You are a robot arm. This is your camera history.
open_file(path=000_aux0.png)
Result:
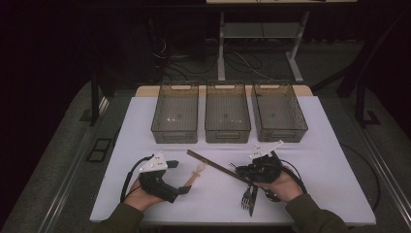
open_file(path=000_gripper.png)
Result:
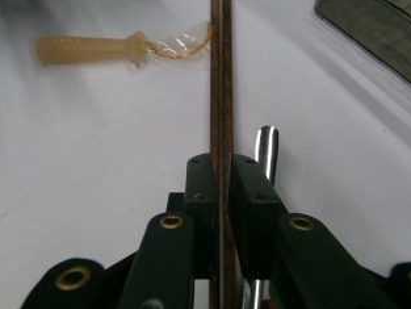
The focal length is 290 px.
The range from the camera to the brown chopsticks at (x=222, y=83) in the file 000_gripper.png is 17.9 centimeters.
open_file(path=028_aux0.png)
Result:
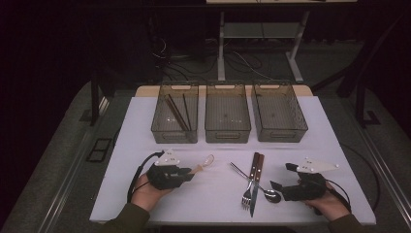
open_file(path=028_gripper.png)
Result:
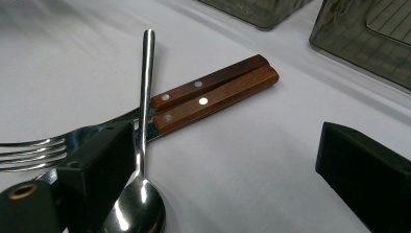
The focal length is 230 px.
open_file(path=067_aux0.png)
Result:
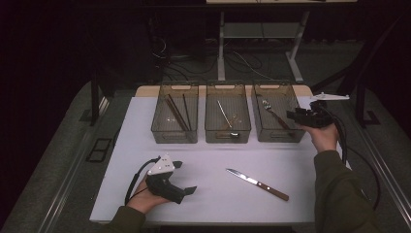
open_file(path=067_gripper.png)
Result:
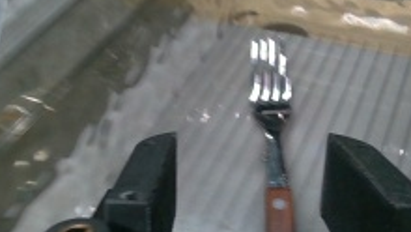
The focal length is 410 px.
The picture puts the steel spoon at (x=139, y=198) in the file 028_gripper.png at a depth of 11.9 centimeters.
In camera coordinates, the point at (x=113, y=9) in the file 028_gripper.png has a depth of 26.8 centimeters.
